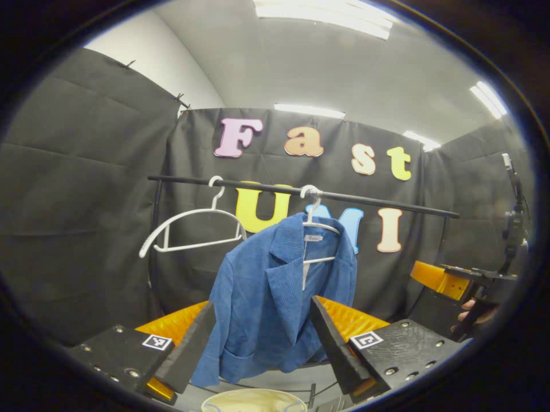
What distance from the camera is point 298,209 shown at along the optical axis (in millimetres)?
1061

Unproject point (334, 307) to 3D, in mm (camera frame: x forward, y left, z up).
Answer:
(122, -50, -92)

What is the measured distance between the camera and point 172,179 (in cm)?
49.1

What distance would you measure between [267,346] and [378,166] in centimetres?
129.1

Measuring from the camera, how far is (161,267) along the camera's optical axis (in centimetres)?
94.8

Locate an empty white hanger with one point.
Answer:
(193, 226)

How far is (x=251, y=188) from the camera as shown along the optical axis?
0.46m

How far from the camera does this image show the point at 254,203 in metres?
1.05

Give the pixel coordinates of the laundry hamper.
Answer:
(252, 398)

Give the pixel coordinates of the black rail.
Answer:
(382, 202)

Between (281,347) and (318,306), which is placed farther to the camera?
(281,347)

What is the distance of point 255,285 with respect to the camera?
342 millimetres

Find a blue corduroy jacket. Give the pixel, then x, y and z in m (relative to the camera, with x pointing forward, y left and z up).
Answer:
(270, 297), at (0.344, 0.007, -0.221)

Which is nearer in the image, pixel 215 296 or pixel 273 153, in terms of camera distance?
pixel 215 296

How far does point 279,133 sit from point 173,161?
74.3cm

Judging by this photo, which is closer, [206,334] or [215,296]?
[206,334]

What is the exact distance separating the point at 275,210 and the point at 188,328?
97.5cm

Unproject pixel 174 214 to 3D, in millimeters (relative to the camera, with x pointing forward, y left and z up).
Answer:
(1013, 621, -61)

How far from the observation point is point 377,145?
113.6 centimetres

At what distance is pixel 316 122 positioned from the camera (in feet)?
3.78

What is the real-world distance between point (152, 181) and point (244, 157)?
62.8 cm
